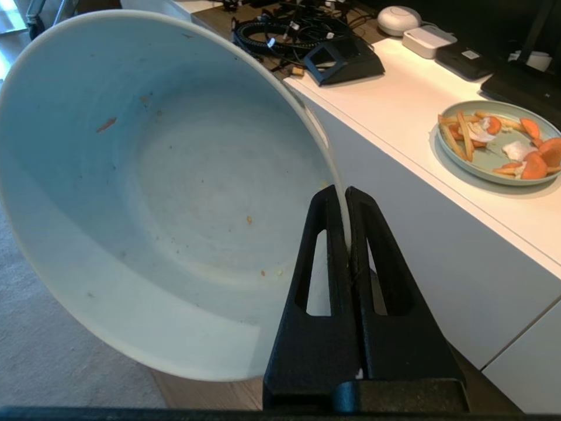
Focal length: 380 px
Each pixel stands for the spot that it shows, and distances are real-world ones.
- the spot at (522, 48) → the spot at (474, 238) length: 0.501 meters
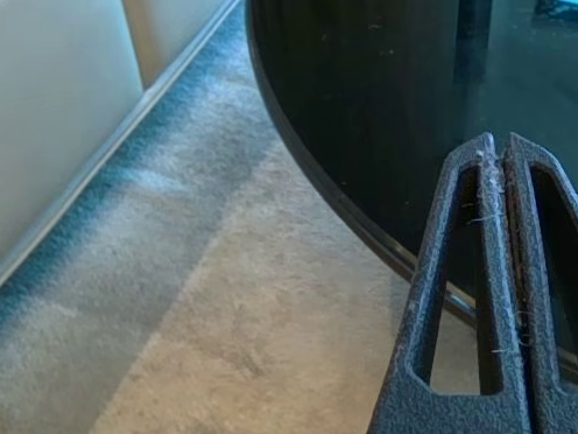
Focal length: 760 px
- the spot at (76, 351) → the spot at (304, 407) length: 0.292 meters
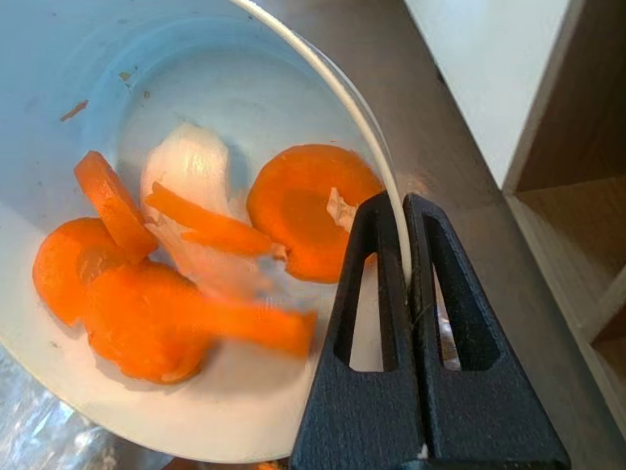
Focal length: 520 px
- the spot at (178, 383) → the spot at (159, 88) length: 0.094 meters
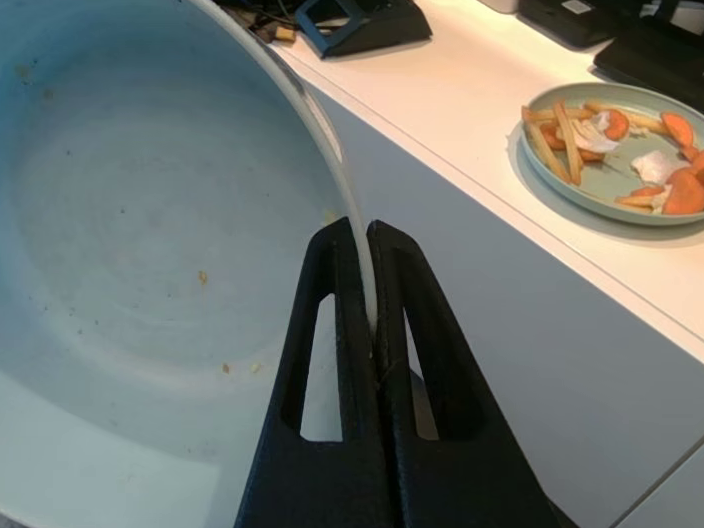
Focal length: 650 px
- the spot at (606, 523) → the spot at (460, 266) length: 0.298 meters
